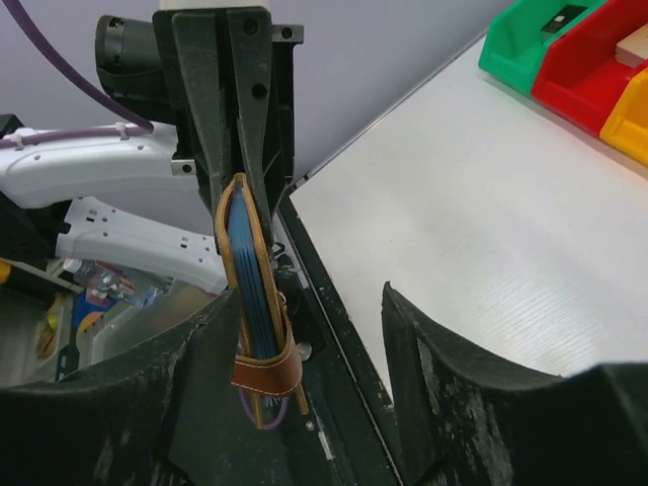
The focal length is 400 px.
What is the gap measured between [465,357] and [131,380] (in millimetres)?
65

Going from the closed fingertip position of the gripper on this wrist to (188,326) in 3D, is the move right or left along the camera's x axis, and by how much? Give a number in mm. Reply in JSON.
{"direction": "left", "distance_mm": 30}

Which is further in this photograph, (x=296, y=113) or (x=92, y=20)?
(x=296, y=113)

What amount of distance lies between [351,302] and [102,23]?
42.8 centimetres

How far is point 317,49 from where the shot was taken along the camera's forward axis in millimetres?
670

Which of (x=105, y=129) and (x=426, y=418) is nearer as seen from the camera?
(x=426, y=418)

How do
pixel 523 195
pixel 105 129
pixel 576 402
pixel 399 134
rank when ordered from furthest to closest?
1. pixel 399 134
2. pixel 523 195
3. pixel 105 129
4. pixel 576 402

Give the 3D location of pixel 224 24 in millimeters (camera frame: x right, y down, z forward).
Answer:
(-53, -114, 204)

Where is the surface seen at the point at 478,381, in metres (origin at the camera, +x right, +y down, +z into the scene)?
(0.025, 0.022, 0.064)

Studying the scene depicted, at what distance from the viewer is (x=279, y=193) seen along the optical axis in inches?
9.78

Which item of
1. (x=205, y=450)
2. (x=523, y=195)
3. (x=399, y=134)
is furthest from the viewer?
(x=399, y=134)

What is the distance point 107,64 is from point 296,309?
1.402 ft

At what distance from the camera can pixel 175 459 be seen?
82 millimetres

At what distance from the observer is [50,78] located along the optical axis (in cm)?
56.1

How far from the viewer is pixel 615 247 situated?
0.420 metres

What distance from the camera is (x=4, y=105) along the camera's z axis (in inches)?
22.10

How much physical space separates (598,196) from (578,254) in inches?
3.05

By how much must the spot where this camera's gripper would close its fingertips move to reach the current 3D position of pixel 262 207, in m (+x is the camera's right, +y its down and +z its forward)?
(-0.026, -0.039, 0.051)

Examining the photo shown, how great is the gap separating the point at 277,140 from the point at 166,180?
172 mm

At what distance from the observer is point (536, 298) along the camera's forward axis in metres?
0.439

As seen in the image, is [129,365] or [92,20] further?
[92,20]

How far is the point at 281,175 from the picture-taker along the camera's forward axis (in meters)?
0.252

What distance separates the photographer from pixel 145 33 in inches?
10.45

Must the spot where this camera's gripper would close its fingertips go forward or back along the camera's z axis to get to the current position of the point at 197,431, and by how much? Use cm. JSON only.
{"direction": "back", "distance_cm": 5.3}

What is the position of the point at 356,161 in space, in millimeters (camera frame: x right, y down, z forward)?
(54, -151, 717)

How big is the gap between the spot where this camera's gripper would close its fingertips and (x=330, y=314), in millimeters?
442

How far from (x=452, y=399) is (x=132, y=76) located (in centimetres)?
28.6
